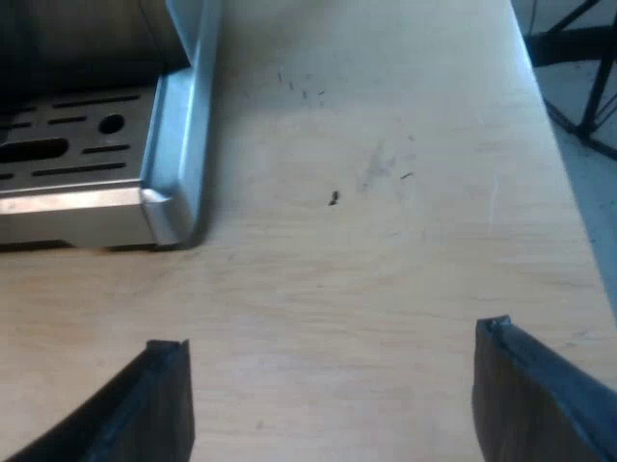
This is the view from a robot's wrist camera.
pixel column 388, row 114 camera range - 473 millimetres
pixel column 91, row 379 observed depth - 381 millimetres
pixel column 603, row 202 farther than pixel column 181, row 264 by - 858 millimetres
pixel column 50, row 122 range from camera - 434 millimetres
